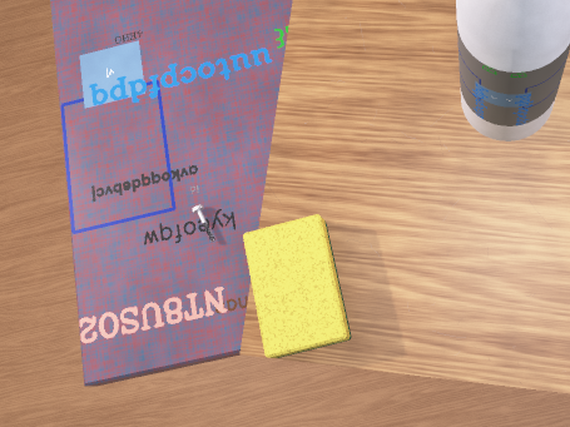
relative depth the spot at x=327, y=318 wrt the bottle at pixel x=519, y=3: 183 millimeters.
distance between the spot at x=525, y=21 and the bottle at pixel x=519, y=3: 14 millimeters.
the spot at x=264, y=248 range from camera: 614 millimeters.
